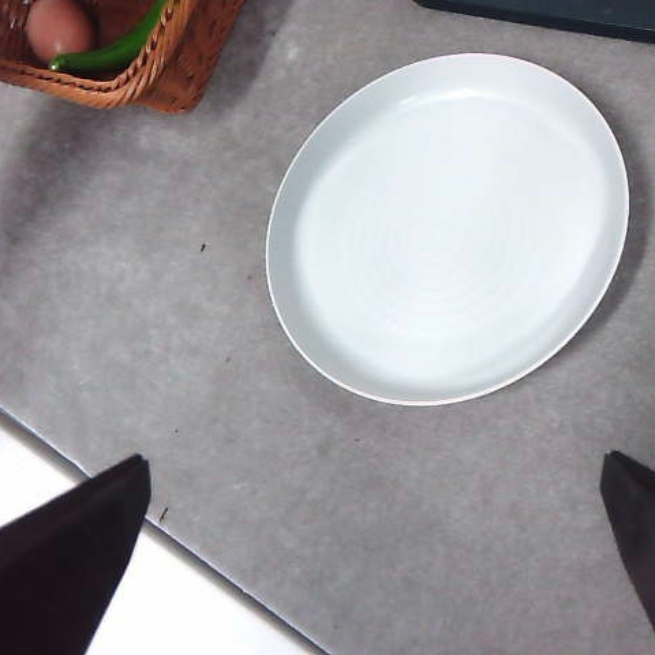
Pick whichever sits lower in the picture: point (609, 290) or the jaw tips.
The jaw tips are lower in the picture.
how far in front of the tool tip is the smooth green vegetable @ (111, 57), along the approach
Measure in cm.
32.4 cm more.
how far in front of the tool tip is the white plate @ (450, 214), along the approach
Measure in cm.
21.5 cm more.
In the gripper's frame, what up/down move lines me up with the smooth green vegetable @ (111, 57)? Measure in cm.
Move the gripper 8.9 cm up.
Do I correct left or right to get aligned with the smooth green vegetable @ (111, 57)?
Confirmed: left.
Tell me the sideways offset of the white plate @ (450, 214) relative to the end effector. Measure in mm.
From here, 39 mm to the right.
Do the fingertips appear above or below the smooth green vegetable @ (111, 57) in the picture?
In the picture, the fingertips are below the smooth green vegetable @ (111, 57).
